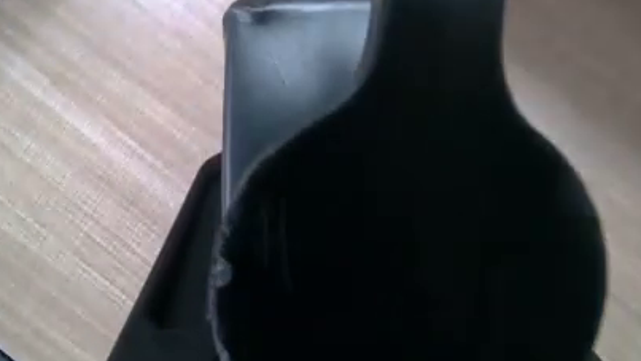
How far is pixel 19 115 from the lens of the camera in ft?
0.785

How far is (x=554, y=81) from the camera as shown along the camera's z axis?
0.236 meters

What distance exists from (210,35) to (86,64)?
6.1cm

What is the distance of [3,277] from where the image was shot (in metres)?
0.239

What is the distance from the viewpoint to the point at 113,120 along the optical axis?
239 millimetres

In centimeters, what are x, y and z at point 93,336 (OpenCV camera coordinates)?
(-10.9, 7.5, 23.8)

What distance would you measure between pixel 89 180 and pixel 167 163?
0.039 m

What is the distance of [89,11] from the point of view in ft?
0.784

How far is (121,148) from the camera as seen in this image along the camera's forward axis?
23.9 cm

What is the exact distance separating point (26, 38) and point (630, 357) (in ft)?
1.024

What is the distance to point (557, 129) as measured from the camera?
23.6cm

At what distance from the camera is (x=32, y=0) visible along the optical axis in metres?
0.239

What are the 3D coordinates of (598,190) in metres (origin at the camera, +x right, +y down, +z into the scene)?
(0.120, 0.004, 0.236)

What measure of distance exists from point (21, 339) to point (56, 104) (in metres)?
0.116

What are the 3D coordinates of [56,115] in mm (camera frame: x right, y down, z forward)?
(-126, -31, 239)

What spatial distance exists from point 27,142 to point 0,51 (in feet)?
0.151

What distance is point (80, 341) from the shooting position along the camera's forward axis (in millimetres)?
238

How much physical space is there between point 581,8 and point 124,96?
207 millimetres
